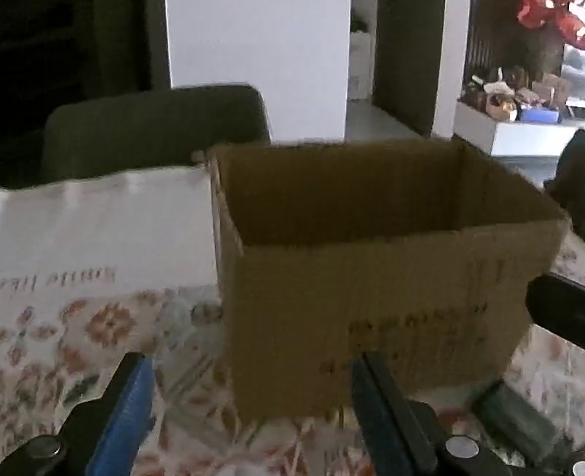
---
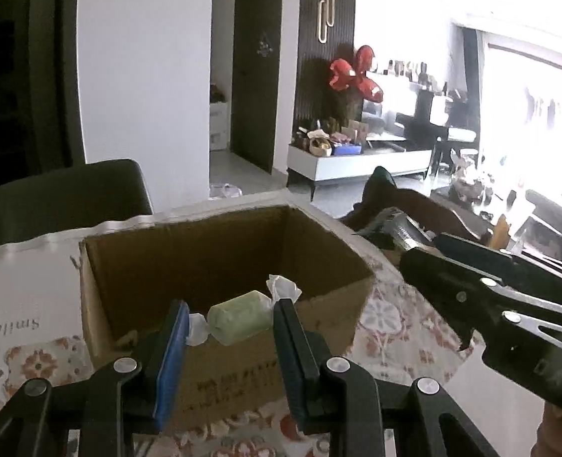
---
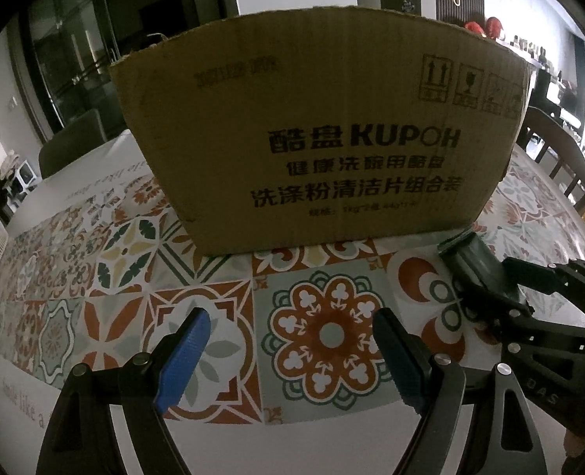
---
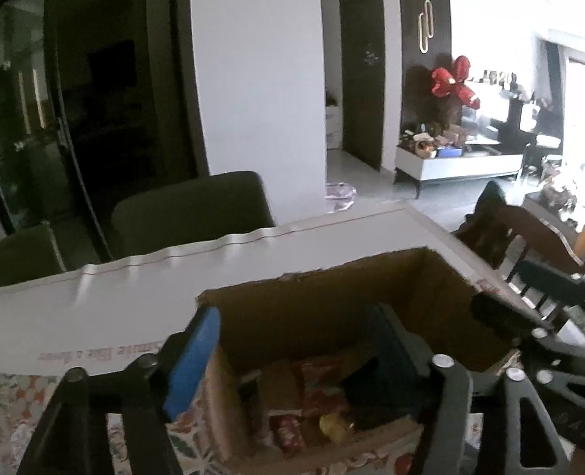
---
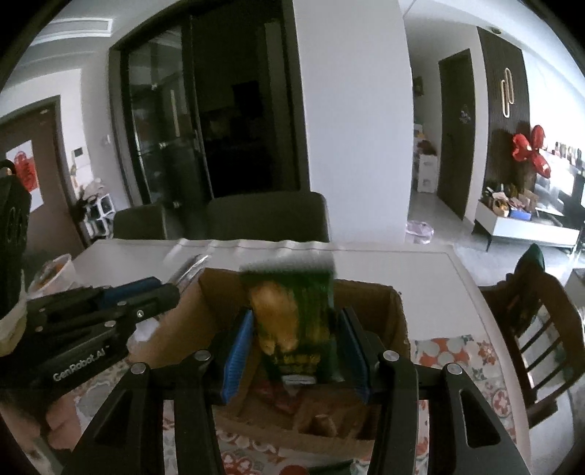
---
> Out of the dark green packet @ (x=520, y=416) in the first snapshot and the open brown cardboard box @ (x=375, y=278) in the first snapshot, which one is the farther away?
The dark green packet is further away.
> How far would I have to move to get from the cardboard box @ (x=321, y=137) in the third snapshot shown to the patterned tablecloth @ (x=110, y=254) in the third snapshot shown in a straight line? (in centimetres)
Around 23.2 cm.
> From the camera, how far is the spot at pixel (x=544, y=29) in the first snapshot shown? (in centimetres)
Estimated at 222.4 cm.
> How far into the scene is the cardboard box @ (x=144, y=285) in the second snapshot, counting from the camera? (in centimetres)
It's roughly 29.7 cm from the lens.
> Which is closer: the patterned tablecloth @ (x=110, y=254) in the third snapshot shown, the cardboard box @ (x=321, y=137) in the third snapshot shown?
That would be the cardboard box.
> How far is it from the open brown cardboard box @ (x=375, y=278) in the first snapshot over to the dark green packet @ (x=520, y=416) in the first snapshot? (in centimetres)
18.3 cm
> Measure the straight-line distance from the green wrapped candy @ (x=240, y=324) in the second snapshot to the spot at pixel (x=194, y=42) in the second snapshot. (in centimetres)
Close to 139.1 cm.
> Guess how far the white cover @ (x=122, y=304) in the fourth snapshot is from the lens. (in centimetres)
The white cover @ (x=122, y=304) in the fourth snapshot sits about 40.7 cm away.
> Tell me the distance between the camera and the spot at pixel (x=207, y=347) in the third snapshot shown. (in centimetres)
13.5 cm from the camera.
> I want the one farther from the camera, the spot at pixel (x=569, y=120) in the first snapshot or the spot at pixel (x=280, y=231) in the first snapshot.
The spot at pixel (x=569, y=120) in the first snapshot is the farther one.
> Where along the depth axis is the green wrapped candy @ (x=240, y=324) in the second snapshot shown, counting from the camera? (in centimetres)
Maybe 11.8 cm.
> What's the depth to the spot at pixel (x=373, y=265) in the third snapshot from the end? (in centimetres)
It's 16.0 cm away.
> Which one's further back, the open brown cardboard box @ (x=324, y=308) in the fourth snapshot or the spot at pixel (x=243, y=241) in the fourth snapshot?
I'd go with the spot at pixel (x=243, y=241) in the fourth snapshot.
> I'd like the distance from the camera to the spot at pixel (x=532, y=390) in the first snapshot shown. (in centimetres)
That's 32.7 cm.
